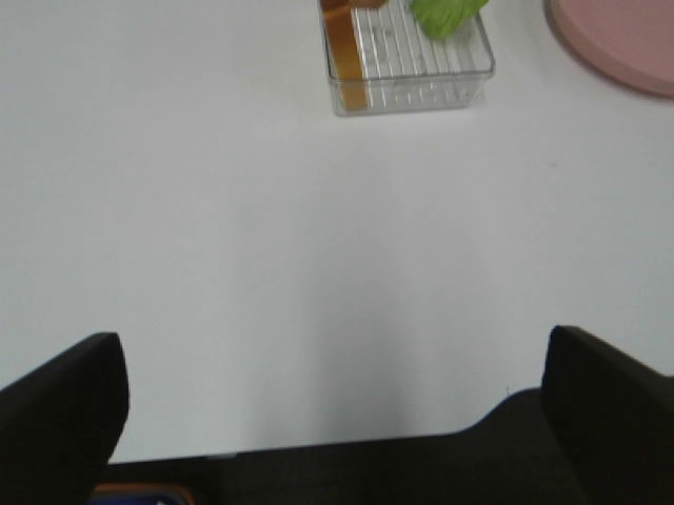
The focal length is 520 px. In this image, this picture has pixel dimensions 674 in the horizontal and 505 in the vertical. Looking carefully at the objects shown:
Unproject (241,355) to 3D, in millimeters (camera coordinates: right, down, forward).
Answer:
(-63, 85, 352)

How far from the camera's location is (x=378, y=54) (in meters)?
0.480

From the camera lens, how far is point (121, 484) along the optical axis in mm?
335

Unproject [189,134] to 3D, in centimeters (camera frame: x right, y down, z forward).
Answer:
(-12.0, -7.9, 43.0)

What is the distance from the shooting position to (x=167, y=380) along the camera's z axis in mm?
345

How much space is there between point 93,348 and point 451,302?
0.975ft

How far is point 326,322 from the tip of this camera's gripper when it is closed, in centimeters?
24.4

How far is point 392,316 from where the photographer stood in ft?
1.198

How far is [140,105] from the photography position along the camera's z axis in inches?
17.40

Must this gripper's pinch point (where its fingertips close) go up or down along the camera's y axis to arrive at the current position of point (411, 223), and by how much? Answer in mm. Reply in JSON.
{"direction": "up", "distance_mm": 36}

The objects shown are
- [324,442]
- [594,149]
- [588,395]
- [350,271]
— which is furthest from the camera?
[594,149]

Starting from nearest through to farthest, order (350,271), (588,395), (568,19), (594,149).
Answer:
1. (588,395)
2. (350,271)
3. (594,149)
4. (568,19)

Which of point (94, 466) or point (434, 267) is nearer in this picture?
point (94, 466)

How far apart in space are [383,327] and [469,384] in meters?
0.067

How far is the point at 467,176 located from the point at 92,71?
0.335m

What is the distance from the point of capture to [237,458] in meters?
0.334

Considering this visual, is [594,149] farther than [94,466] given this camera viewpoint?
Yes

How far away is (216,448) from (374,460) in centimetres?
10.0

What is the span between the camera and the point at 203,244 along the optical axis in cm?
38.6

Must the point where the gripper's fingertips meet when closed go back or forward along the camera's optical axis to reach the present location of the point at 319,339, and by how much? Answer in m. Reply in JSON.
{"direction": "forward", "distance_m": 0.236}

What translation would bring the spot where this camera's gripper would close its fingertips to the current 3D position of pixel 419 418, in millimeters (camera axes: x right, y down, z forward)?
(55, 90, 217)

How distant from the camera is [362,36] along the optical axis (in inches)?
19.27

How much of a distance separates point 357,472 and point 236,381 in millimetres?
97

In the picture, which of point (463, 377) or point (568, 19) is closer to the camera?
point (463, 377)

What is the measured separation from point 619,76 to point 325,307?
0.329 metres

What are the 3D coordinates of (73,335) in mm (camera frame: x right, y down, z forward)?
(-177, 72, 356)

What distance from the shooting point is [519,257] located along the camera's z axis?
15.23 inches
